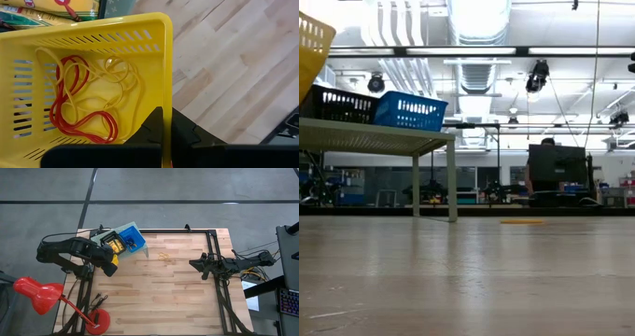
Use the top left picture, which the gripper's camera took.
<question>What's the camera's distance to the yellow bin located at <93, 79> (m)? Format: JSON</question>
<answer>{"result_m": 0.162}</answer>
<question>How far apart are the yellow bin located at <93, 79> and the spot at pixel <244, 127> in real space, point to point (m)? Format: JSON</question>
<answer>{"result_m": 0.421}</answer>
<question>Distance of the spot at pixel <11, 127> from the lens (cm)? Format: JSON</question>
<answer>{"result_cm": 14.0}</answer>
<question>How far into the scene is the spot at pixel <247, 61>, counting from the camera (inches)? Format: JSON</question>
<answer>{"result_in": 15.5}</answer>
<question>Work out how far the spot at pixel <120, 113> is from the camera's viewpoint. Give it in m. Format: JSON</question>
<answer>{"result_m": 0.155}</answer>
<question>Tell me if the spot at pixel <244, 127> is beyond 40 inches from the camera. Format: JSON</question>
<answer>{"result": false}</answer>
